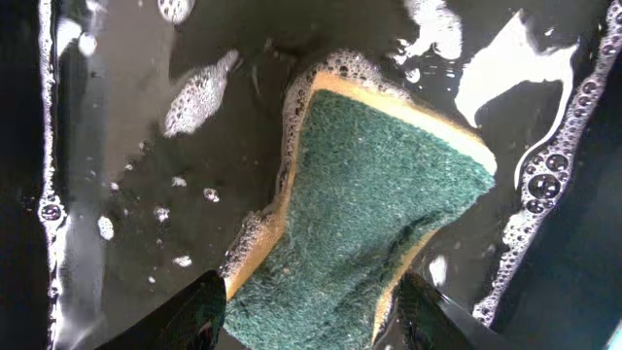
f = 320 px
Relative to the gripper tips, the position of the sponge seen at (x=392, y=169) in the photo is higher.
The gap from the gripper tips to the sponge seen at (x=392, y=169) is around 44 millimeters.
